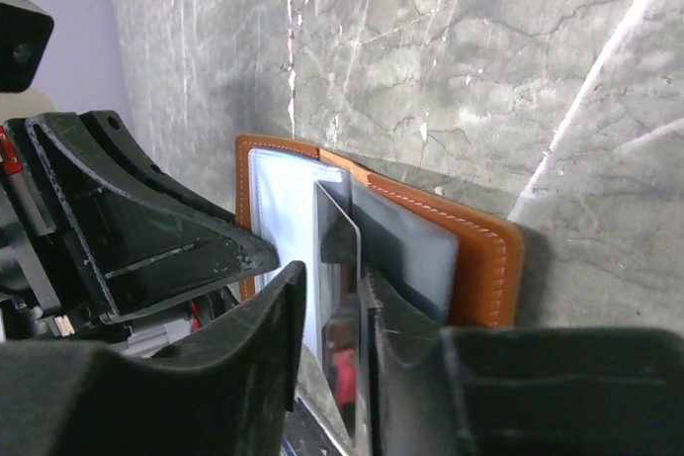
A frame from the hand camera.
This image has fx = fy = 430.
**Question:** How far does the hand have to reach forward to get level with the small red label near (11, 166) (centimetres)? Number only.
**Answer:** 5.2

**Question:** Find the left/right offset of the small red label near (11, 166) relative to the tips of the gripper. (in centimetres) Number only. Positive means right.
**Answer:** -14.0

